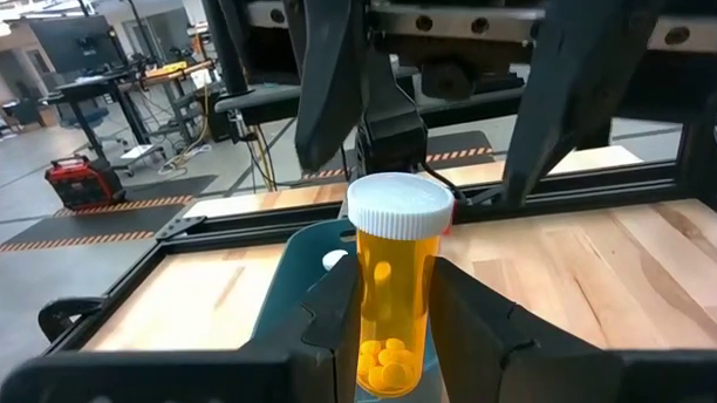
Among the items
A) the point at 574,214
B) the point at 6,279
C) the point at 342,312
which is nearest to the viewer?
the point at 342,312

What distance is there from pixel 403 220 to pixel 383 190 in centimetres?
1.4

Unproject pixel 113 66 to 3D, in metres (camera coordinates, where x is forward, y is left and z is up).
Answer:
(3.787, 2.455, 1.353)

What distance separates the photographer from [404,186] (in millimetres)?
102

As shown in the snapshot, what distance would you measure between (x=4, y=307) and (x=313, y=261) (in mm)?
2739

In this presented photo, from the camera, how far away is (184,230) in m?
0.623

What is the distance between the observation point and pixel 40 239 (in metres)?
2.945

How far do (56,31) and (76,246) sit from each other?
2.124m

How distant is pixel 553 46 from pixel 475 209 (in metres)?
0.422

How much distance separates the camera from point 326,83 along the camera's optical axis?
0.114 metres

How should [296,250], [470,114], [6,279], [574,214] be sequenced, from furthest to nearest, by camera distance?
[6,279], [470,114], [574,214], [296,250]

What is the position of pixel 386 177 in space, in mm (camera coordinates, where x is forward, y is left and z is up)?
(107, -8, 7)

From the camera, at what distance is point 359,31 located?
0.435ft

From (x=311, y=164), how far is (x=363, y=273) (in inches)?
1.30

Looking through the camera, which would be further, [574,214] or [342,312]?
[574,214]

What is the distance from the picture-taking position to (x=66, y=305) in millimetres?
459

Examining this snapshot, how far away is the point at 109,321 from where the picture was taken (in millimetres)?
471

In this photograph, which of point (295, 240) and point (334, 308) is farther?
point (295, 240)

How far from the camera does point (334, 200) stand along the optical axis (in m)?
0.631

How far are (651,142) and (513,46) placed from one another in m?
3.123

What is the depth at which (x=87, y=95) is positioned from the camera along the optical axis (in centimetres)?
364.1

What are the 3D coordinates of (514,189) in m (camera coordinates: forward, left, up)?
(0.093, -0.038, 0.003)
